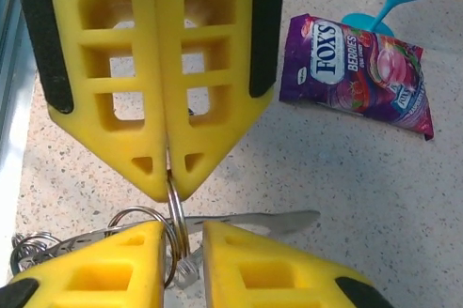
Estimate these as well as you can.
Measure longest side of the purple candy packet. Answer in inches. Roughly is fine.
6

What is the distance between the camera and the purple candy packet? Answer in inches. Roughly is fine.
16

